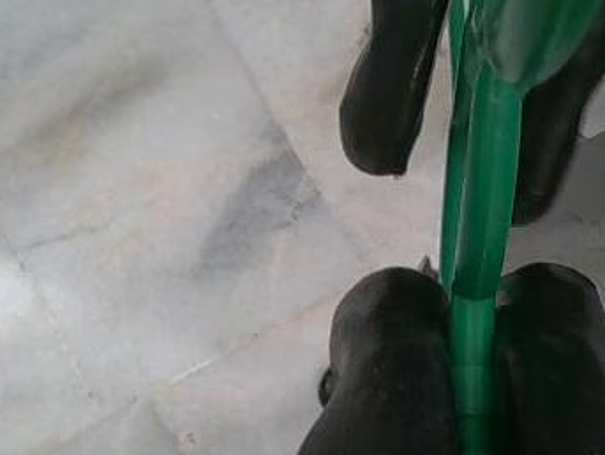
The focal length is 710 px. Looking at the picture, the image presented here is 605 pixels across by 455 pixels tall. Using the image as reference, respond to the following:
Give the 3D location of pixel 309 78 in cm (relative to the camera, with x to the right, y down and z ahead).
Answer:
(1.1, -18.3, 90.1)

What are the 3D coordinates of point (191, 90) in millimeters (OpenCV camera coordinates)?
(-127, -158, 865)

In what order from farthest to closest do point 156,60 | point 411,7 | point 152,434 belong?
point 156,60
point 152,434
point 411,7

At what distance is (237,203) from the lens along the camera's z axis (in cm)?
81.7

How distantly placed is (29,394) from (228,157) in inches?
12.85

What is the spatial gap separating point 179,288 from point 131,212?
99mm

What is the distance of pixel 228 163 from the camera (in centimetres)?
83.5

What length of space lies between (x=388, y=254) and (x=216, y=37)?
34.1 centimetres

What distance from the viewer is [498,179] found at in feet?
0.255

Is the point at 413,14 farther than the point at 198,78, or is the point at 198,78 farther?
the point at 198,78

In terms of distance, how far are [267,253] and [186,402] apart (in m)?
0.185

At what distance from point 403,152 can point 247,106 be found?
0.765 metres

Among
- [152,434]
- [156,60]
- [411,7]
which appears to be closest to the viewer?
[411,7]

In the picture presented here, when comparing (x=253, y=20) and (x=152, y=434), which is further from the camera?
(x=253, y=20)

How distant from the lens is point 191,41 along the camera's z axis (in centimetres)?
89.2

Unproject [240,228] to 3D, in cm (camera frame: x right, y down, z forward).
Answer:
(-6.6, 0.3, 80.5)

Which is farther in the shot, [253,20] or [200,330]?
[253,20]

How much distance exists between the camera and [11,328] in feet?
2.371

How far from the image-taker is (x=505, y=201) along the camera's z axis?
0.080 m

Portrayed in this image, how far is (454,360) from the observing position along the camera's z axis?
7.5cm

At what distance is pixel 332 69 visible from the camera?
91.2cm

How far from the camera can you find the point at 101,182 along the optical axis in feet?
2.621

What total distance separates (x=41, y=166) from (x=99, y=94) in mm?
108
